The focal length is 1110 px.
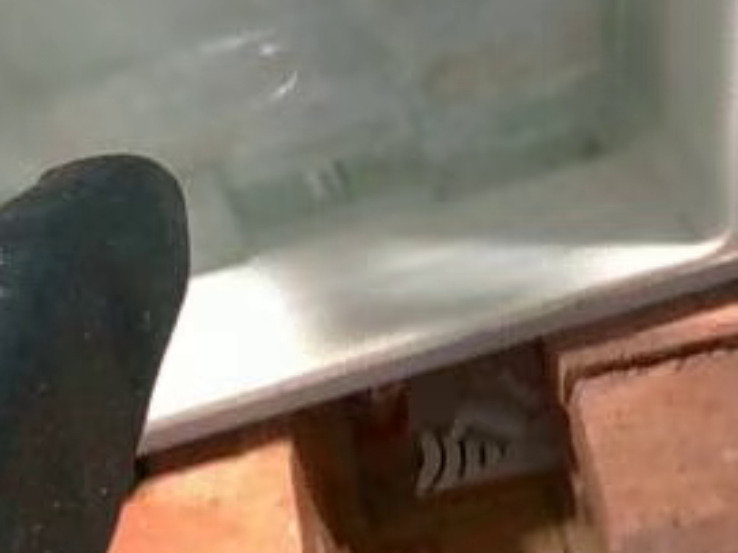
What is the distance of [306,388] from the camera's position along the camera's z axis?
0.59 m

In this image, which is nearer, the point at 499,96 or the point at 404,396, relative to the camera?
the point at 499,96

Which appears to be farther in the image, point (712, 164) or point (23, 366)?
point (712, 164)

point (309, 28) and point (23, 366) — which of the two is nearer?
point (23, 366)

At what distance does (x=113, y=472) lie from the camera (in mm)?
89

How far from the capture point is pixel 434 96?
0.57 meters

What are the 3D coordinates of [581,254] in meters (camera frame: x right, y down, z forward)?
(0.113, -0.012, 0.587)

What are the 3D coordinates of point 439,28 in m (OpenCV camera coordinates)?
(0.035, -0.122, 0.541)

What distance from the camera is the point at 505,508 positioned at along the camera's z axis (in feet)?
2.56

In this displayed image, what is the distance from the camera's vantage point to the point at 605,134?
24.25 inches

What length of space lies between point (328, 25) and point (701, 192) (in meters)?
0.22

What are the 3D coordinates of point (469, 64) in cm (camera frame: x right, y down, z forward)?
(5.1, -10.9, 56.2)

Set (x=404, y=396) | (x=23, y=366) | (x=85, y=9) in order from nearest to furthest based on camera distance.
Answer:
(x=23, y=366) → (x=85, y=9) → (x=404, y=396)

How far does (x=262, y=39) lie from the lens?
52.7 cm

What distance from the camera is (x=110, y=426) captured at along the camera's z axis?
0.283 feet

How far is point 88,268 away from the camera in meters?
0.08

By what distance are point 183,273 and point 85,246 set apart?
1.02 inches

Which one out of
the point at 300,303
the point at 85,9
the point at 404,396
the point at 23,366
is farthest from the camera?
the point at 404,396

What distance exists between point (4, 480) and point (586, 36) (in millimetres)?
528

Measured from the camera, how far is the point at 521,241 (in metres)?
0.60

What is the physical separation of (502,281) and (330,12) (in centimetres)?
16.9

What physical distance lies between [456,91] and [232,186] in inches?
5.06

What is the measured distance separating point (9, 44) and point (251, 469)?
0.25m
